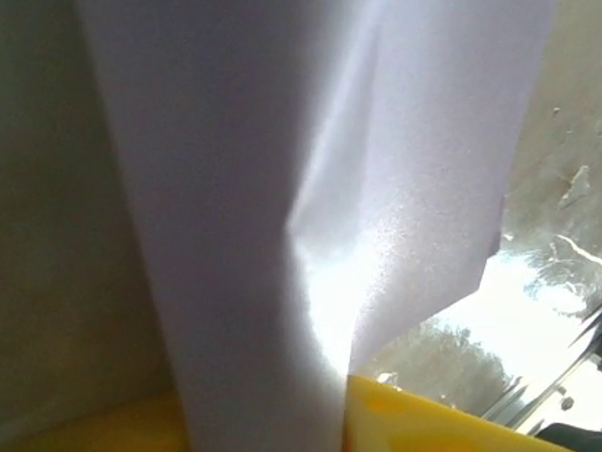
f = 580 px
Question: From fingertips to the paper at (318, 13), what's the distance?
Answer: About 6.3cm.

